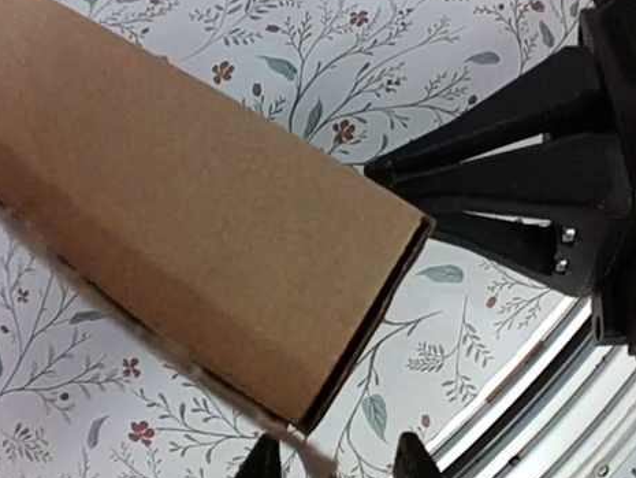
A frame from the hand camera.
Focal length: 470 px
Relative to the camera, the surface at (389,10) sits at a depth of 0.31 m.
From the viewpoint of this photo, the surface at (627,273) is 0.11 m away.
The surface at (562,58) sits 0.11 m from the camera.
In the depth comparison of the surface at (59,417) and the surface at (625,185), the closer one is the surface at (625,185).
Of the surface at (171,210) and the surface at (543,452), the one nearer the lens is the surface at (171,210).
The surface at (171,210) and the surface at (625,185) are 0.11 m apart.
The real-world distance between the surface at (627,273) and the surface at (389,10) is approximately 0.27 m.
